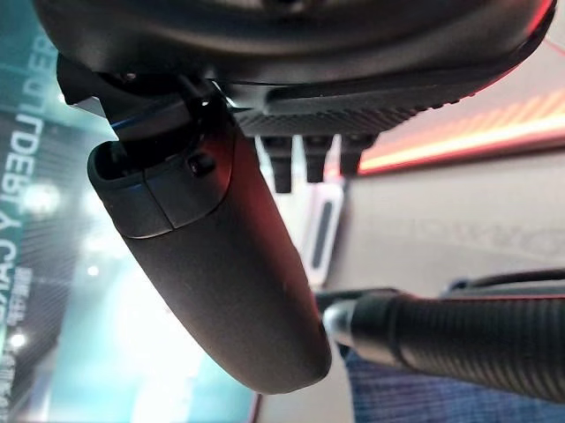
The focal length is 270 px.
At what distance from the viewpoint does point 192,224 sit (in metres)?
0.062

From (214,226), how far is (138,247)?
0.019 metres

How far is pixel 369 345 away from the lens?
13.2 cm

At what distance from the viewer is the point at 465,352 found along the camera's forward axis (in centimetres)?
9.3

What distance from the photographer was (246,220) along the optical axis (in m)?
0.066

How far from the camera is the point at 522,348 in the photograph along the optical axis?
0.079 metres

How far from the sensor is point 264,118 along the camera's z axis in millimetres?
71

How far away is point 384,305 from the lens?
13.3 centimetres

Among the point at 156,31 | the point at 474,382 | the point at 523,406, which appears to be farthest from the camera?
the point at 523,406

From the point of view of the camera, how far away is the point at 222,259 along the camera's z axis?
6.6 cm

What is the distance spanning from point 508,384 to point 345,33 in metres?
0.109

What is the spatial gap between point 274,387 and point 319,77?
0.095 metres

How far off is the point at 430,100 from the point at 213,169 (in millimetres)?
50

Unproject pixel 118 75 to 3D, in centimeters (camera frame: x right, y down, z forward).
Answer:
(-3.2, -2.8, 5.3)

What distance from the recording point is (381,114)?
2.65 inches

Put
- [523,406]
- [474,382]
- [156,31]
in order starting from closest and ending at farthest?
[156,31] → [474,382] → [523,406]

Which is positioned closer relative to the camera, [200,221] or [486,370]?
[200,221]

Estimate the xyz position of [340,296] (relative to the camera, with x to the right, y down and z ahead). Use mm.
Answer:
(45, 60, 202)

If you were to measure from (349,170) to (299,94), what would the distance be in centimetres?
8.2

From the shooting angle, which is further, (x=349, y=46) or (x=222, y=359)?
(x=222, y=359)

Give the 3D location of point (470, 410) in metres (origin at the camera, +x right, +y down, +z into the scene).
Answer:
(0.143, 0.145, 0.197)

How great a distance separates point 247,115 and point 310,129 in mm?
19

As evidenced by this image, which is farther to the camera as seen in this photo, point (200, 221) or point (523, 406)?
point (523, 406)
